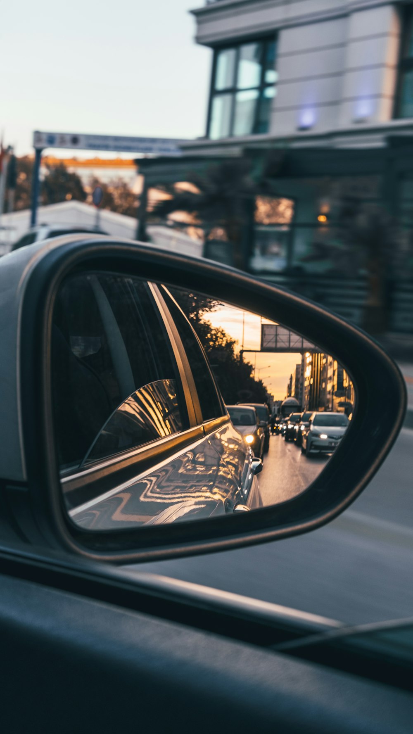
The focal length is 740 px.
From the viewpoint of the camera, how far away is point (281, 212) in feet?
63.6

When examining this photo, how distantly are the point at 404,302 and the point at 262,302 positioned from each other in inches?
570

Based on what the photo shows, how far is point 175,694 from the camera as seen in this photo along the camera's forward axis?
111 cm

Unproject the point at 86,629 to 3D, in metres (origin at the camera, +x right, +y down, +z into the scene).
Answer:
(-0.20, 0.43, 1.20)

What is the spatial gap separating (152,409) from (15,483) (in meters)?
0.47

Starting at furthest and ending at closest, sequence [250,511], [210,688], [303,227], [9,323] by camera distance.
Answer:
[303,227], [250,511], [9,323], [210,688]

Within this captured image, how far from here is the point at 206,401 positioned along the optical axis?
65.0 inches

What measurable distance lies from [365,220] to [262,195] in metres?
5.37

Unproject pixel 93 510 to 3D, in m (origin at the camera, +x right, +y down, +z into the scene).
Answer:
(-0.22, 0.28, 1.43)

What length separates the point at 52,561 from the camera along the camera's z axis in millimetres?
1299

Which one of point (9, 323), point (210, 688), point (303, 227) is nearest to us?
point (210, 688)

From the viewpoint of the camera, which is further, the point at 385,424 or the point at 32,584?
the point at 385,424

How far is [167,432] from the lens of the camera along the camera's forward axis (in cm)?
172

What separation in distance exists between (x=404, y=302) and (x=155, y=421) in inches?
572

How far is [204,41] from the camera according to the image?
20969mm

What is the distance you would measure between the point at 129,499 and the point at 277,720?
597 millimetres

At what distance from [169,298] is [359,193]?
1439cm

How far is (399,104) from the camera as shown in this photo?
16562 mm

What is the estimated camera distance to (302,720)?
1.06 m

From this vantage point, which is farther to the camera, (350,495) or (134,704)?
(350,495)

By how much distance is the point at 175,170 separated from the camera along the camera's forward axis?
2131 cm

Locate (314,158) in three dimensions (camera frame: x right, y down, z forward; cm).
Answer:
(259, -502, 1769)

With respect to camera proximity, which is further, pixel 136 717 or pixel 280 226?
pixel 280 226
